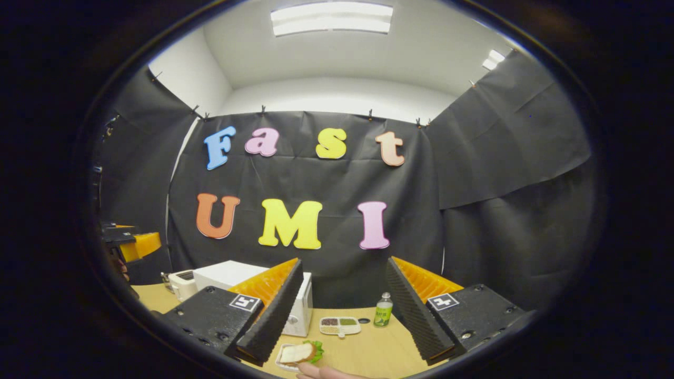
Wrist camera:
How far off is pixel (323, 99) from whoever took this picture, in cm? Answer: 158.0cm
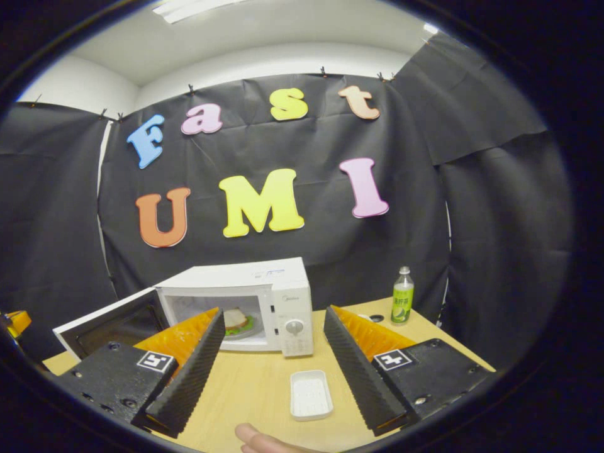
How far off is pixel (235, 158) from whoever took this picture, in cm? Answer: 85.5cm
